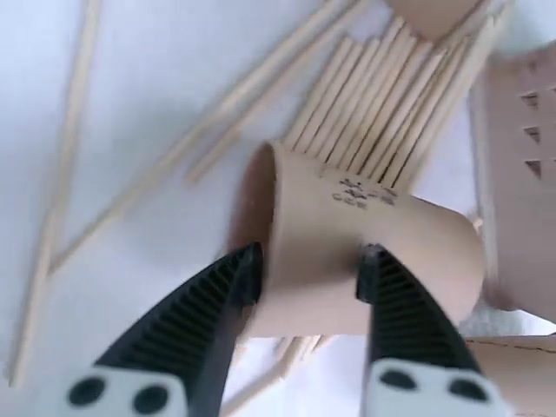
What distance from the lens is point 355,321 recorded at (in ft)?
0.490

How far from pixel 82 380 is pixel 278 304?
0.226 ft

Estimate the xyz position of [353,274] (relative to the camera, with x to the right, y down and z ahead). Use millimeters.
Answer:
(28, 25, 139)

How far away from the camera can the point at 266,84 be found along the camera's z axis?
186 millimetres

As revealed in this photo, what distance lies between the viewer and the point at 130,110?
172mm

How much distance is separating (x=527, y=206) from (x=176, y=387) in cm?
18.2

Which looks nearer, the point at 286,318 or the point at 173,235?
the point at 286,318

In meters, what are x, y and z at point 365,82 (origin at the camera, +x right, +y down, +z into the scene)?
(0.046, -0.061, 0.199)

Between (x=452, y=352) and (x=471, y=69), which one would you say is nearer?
(x=452, y=352)

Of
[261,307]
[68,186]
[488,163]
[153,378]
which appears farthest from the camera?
[488,163]

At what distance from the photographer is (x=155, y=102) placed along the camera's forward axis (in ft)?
0.573

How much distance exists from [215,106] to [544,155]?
0.148 meters

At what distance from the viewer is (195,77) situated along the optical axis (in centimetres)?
17.8

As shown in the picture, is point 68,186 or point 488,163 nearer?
point 68,186

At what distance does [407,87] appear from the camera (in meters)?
0.203

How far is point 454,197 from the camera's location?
0.215 m

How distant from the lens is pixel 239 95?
183 millimetres

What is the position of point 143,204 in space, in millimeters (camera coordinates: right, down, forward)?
(-57, 1, 176)

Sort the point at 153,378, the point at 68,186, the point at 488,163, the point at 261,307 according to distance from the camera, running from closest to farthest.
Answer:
1. the point at 153,378
2. the point at 261,307
3. the point at 68,186
4. the point at 488,163

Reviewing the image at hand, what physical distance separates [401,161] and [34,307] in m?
0.184

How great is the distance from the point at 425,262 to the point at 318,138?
7.7cm

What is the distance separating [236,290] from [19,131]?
0.118 meters

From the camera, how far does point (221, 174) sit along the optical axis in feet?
0.601
